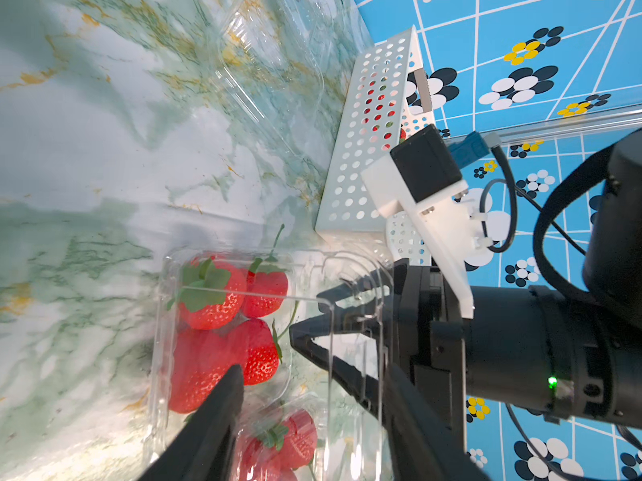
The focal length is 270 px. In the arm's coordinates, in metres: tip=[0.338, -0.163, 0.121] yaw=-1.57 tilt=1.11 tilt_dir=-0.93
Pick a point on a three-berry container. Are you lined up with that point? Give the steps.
Three-berry container: pixel (235, 296)
Where the gripper would land if it went straight down: (147, 333)
Error right in the picture ≈ 0.033 m
Error up in the picture ≈ 0.017 m
Picture right, in the arm's axes = (cos(yaw), sin(yaw)) = (cos(-1.57), sin(-1.57)) = (0.001, -1.000)
Picture up, in the arm's axes = (-sin(yaw), cos(yaw)) = (1.000, 0.001)
Move = error right × picture right + error up × picture up = 0.033 × (0.001, -1.000) + 0.017 × (1.000, 0.001) = (0.017, -0.033) m
New position = tip + move = (0.338, -0.163) + (0.017, -0.033) = (0.355, -0.196) m
Length of the move = √(0.017² + (-0.033)²) = 0.037 m
Lined up (within 0.02 m)? 0.037 ≥ 0.02, so no
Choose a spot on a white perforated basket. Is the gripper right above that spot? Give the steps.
White perforated basket: pixel (377, 112)
Where the gripper would land if it went straight down: (147, 333)
Error right in the picture ≈ 0.214 m
Error up in the picture ≈ 0.195 m
Picture right, in the arm's axes = (cos(yaw), sin(yaw)) = (cos(-1.57), sin(-1.57)) = (0.001, -1.000)
Picture up, in the arm's axes = (-sin(yaw), cos(yaw)) = (1.000, 0.001)
Move = error right × picture right + error up × picture up = 0.214 × (0.001, -1.000) + 0.195 × (1.000, 0.001) = (0.195, -0.214) m
New position = tip + move = (0.338, -0.163) + (0.195, -0.214) = (0.533, -0.377) m
Length of the move = √(0.195² + (-0.214)²) = 0.290 m
Lined up (within 0.02 m)? 0.290 ≥ 0.02, so no
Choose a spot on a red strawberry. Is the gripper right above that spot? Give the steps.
Red strawberry: pixel (297, 453)
Where the gripper would land if it went straight down: (147, 333)
Error right in the picture ≈ 0.093 m
Error up in the picture ≈ -0.097 m
Picture right, in the arm's axes = (cos(yaw), sin(yaw)) = (cos(-1.57), sin(-1.57)) = (0.001, -1.000)
Picture up, in the arm's axes = (-sin(yaw), cos(yaw)) = (1.000, 0.001)
Move = error right × picture right + error up × picture up = 0.093 × (0.001, -1.000) + (-0.097) × (1.000, 0.001) = (-0.097, -0.093) m
New position = tip + move = (0.338, -0.163) + (-0.097, -0.093) = (0.241, -0.256) m
Length of the move = √((-0.097)² + (-0.093)²) = 0.134 m
Lined up (within 0.02 m)? 0.134 ≥ 0.02, so no
